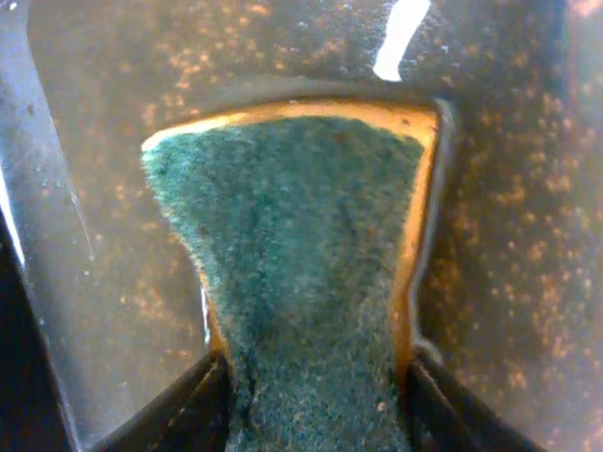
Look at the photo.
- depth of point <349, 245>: 8 centimetres
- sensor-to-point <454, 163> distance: 9 centimetres
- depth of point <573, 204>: 9 centimetres
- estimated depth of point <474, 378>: 10 centimetres
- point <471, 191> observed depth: 9 centimetres
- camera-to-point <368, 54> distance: 9 centimetres
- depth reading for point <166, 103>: 9 centimetres
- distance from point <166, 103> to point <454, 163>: 7 centimetres
